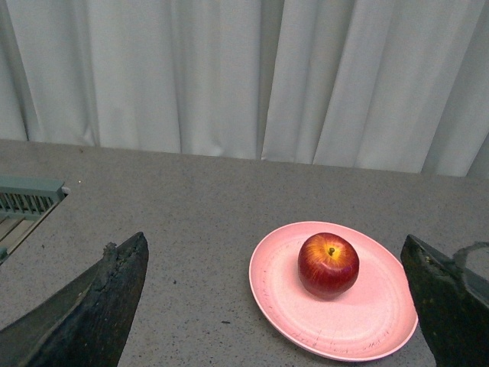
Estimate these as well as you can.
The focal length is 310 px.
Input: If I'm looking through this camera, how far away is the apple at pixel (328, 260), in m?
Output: about 0.381 metres
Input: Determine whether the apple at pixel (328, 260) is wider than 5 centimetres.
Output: yes
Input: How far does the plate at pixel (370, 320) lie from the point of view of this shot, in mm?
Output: about 388 millimetres
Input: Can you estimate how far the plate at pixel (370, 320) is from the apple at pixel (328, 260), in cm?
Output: about 9.8 centimetres
